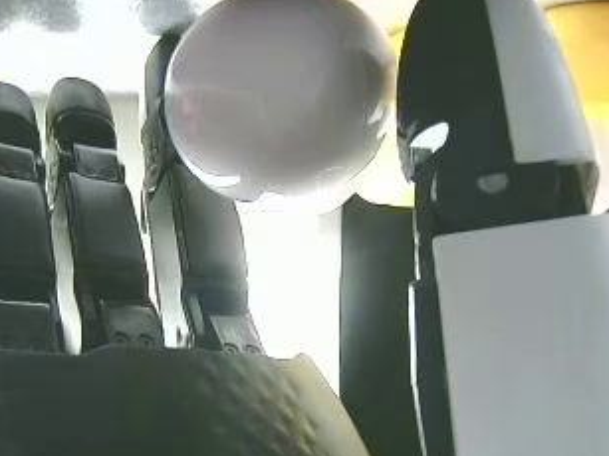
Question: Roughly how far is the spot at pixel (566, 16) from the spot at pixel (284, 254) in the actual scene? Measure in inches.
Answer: Roughly 13.8 in

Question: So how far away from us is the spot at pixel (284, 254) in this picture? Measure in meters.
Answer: Roughly 0.497 m

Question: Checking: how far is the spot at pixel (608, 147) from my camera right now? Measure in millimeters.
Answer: Roughly 166 mm

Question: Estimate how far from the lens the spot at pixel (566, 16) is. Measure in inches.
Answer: Roughly 6.4 in

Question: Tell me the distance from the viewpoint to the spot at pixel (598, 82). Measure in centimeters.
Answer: Roughly 15.6 cm

